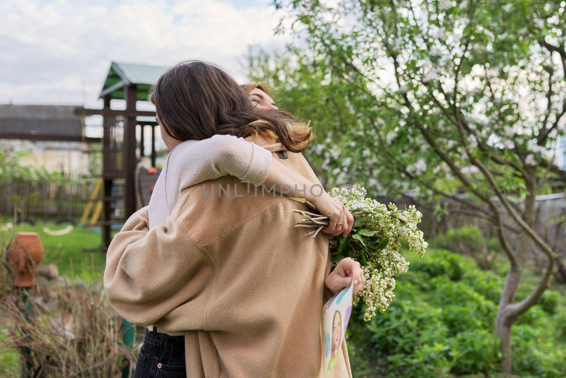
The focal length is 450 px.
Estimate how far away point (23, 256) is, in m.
2.703
